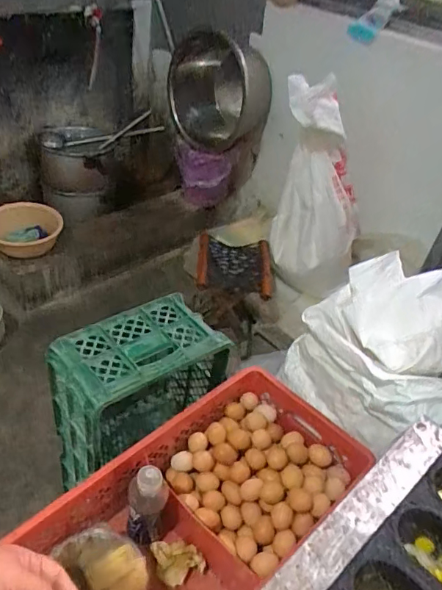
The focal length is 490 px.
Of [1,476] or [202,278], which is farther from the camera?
[202,278]

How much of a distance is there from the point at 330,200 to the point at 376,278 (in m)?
0.864

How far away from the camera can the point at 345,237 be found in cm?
183.6

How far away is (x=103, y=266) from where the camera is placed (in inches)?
80.20

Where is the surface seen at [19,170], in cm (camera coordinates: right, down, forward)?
(-86.2, -52.6, 210.8)

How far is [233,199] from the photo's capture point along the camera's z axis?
240.5 centimetres

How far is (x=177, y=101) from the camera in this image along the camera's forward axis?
91.78 inches

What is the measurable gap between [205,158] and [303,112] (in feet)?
2.127

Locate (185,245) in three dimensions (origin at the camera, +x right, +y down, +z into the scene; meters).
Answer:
(-0.171, -0.226, 2.339)

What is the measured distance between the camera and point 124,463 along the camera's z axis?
2.783ft

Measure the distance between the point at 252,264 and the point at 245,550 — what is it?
1.075 meters

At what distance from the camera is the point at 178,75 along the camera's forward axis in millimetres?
2258

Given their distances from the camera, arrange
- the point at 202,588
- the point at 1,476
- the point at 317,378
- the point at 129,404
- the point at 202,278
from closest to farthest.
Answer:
the point at 202,588 < the point at 317,378 < the point at 129,404 < the point at 1,476 < the point at 202,278

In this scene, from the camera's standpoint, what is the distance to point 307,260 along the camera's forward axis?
1837mm

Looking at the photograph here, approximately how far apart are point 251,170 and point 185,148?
33.6 centimetres

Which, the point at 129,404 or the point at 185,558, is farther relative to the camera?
the point at 129,404

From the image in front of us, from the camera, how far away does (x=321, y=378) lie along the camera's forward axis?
1.017 m

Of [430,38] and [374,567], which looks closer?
[374,567]

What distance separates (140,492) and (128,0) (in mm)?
2461

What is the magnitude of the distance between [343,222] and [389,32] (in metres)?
0.725

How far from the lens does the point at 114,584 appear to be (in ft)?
2.465

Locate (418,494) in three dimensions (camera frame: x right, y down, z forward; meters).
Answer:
(0.250, 0.254, 0.616)

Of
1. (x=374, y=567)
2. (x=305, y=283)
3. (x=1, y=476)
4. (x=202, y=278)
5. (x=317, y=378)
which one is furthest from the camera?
(x=305, y=283)
